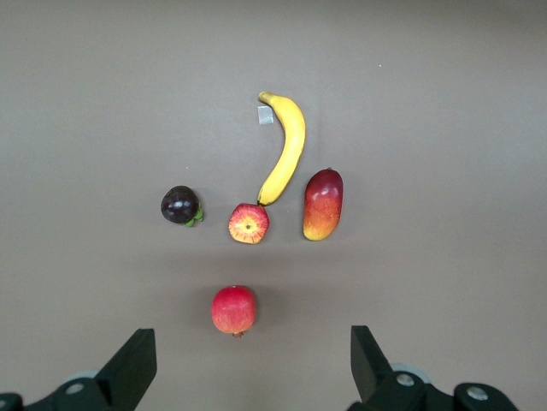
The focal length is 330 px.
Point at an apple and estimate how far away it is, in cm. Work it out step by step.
Position in the image: (249, 223)
Edges: (228, 223), (268, 223)
Apparent size = 268 - 228 = 40 px
Physical size ≈ 6.4 cm
Distance from the camera = focal length * physical size / apparent size = 330 * 6.4 / 40 = 52.8 cm
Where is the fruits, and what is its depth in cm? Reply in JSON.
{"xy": [233, 309], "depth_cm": 53.7}
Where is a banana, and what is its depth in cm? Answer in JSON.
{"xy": [285, 151], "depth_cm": 54.7}
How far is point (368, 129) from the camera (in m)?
0.578
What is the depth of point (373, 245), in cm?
59.9
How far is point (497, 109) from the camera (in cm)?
58.2
